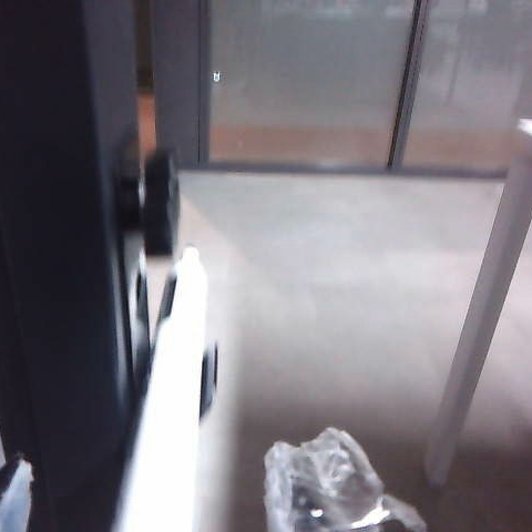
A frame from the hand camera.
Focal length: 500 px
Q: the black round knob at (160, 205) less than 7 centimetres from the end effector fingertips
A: Yes.
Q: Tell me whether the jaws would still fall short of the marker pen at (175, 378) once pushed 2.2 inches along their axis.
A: No.
